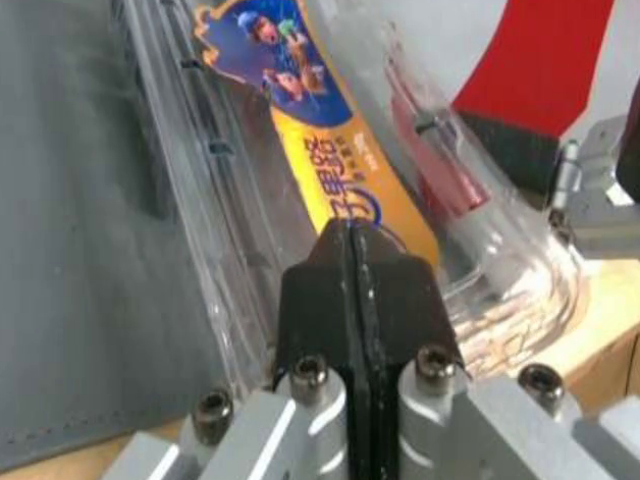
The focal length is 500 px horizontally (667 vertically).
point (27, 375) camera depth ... 11 centimeters
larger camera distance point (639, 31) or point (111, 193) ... point (639, 31)
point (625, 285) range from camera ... 42 centimeters
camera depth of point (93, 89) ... 18 centimeters
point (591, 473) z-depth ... 6 centimeters
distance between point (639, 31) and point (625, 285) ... 25 centimeters
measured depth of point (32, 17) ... 19 centimeters
